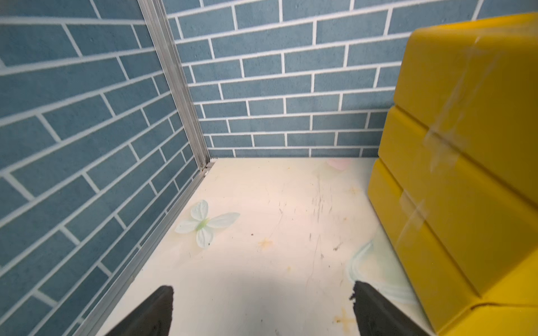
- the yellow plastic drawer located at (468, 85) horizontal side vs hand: Right.
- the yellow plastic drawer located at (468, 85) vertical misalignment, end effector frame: Up 3.3 in.
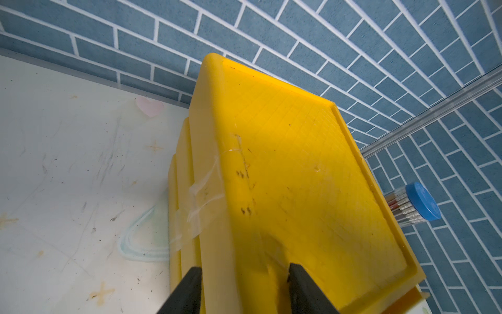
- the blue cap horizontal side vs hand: Right.
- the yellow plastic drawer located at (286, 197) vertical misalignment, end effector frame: Up 0.6 in.
